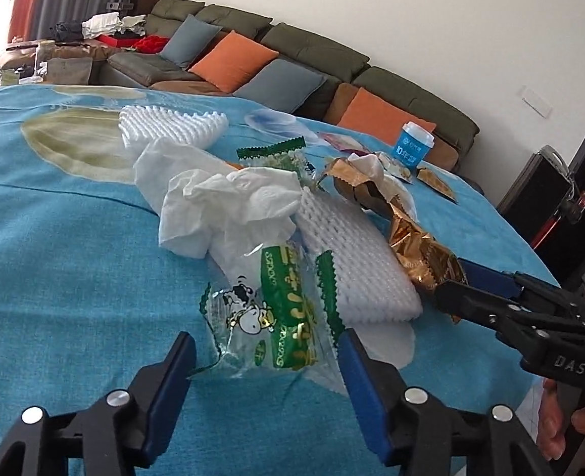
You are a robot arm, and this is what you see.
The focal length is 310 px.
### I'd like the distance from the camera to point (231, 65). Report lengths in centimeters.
160.2cm

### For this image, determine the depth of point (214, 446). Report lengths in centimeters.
9.1cm

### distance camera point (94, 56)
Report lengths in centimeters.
156.9cm

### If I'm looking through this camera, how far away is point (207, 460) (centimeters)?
8.5cm

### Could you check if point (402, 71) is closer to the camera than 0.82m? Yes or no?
No

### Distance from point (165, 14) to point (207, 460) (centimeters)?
298.7cm

